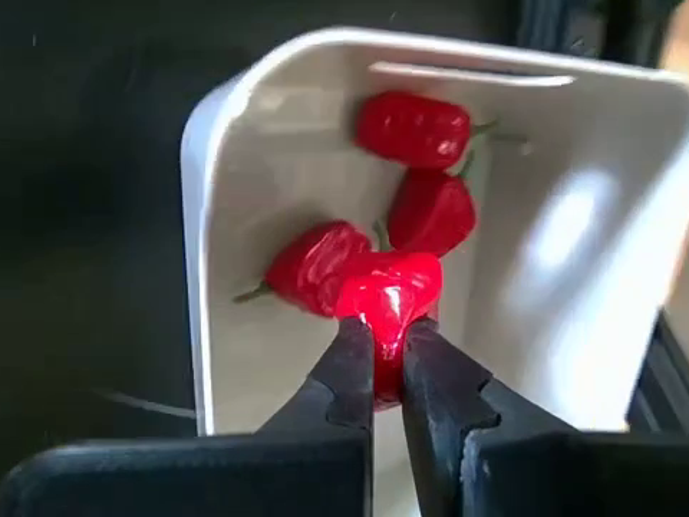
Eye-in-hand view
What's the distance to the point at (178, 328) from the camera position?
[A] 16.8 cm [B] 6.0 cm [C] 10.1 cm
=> A
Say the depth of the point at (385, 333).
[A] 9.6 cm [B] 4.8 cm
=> A
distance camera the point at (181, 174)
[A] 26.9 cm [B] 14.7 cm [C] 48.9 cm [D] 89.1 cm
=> B
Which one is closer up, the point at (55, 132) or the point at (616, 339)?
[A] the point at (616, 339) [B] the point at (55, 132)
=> B
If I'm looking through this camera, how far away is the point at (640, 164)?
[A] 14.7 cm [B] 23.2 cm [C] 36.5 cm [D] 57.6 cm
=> A
